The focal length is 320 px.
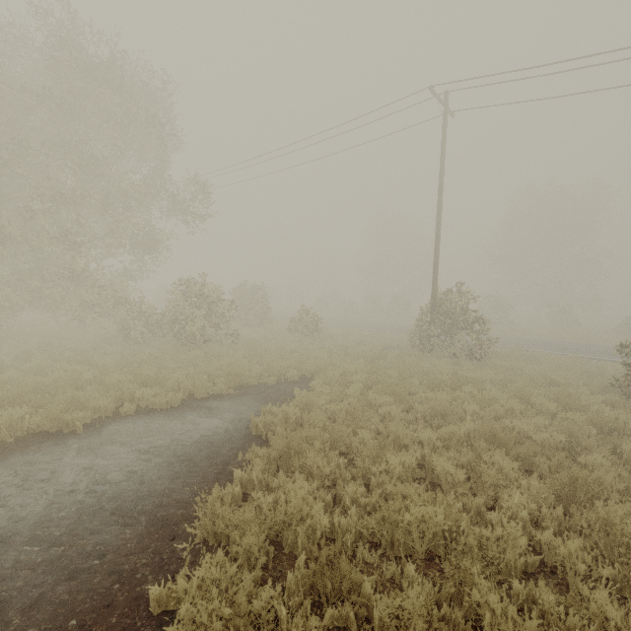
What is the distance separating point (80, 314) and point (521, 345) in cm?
2425

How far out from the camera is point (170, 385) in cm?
900

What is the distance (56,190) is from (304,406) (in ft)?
43.4

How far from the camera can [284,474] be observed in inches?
207

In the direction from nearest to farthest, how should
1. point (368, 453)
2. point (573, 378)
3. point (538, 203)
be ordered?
point (368, 453), point (573, 378), point (538, 203)

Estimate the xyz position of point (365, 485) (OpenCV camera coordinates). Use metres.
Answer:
(0.84, 2.86, 5.30)

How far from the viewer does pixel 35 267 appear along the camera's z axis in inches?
615

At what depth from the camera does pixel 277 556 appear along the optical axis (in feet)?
12.5

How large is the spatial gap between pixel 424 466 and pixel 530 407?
4.71 m

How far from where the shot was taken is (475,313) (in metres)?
14.2

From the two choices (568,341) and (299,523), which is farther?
(568,341)

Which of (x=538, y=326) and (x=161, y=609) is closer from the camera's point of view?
(x=161, y=609)

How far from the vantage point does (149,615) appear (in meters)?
3.09

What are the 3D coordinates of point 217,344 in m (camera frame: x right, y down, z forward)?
(-4.41, 1.31, 14.17)

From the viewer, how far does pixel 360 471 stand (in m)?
5.19

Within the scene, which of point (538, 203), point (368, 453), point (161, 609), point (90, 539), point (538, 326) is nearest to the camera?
point (161, 609)

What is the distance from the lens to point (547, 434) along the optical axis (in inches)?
246

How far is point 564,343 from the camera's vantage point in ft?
67.4

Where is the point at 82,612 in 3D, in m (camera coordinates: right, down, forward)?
(-2.29, 2.92, 3.10)

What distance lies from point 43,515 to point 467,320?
1491 centimetres

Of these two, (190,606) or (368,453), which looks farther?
(368,453)

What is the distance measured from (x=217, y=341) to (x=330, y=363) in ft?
19.7

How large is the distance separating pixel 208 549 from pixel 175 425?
4.02 metres
